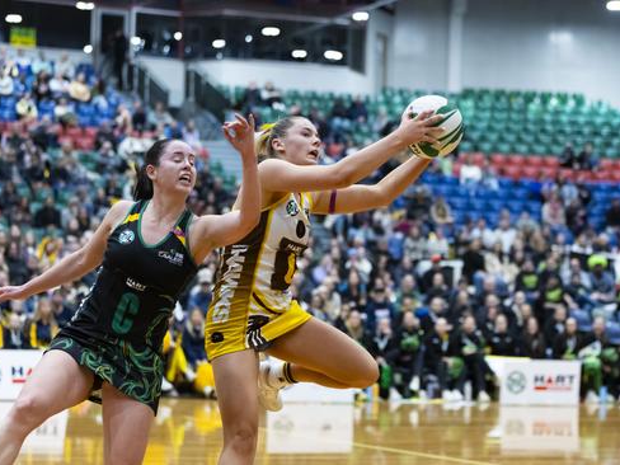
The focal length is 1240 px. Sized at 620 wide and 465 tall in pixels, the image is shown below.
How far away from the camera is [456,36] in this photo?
111 ft

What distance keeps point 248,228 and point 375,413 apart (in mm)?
9170

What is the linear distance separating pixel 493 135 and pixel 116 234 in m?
24.8

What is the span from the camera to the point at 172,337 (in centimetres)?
1629

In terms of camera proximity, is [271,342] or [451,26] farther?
[451,26]

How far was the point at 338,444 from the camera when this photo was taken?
11.0 meters

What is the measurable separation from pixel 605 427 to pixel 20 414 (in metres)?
9.49

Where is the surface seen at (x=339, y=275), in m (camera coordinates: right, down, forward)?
(0.47, 0.67, 19.49)

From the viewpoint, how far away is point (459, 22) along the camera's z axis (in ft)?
112

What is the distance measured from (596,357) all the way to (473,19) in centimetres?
1840

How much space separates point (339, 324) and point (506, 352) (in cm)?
268

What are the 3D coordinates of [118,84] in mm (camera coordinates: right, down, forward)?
(-4350, -3368, 28112)

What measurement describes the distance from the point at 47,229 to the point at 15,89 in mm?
6179

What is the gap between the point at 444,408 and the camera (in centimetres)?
1566

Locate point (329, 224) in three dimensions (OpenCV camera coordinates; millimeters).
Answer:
(356, -149, 22382)

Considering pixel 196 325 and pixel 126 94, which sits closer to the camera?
pixel 196 325

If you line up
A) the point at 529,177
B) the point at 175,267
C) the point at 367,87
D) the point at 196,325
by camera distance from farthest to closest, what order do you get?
the point at 367,87
the point at 529,177
the point at 196,325
the point at 175,267

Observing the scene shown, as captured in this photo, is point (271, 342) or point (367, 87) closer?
point (271, 342)

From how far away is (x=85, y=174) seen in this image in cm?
2121

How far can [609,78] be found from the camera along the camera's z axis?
1383 inches

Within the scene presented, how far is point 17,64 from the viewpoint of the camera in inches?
987

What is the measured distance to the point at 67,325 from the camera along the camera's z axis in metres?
5.75

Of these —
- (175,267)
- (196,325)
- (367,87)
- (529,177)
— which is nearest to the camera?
(175,267)
